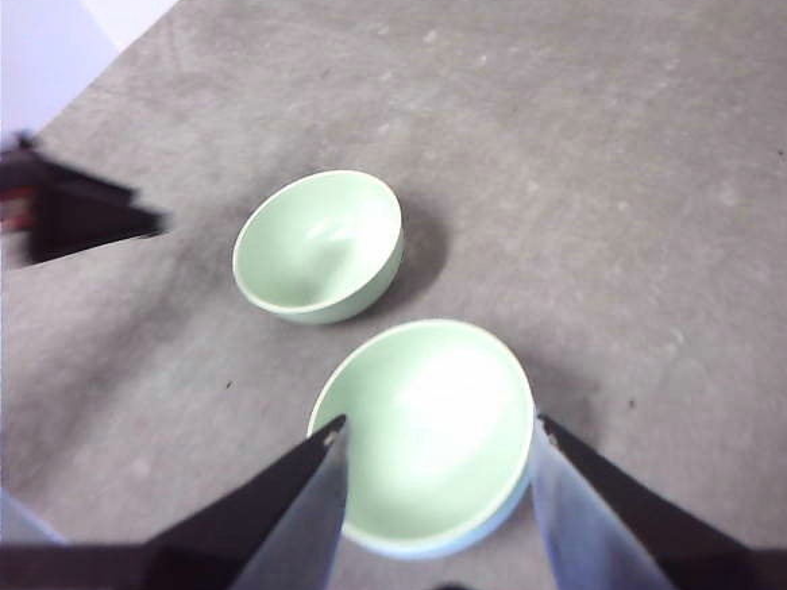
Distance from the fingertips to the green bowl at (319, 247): 15.9 inches.
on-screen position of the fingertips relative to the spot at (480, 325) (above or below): Below.
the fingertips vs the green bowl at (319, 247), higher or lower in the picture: Lower.
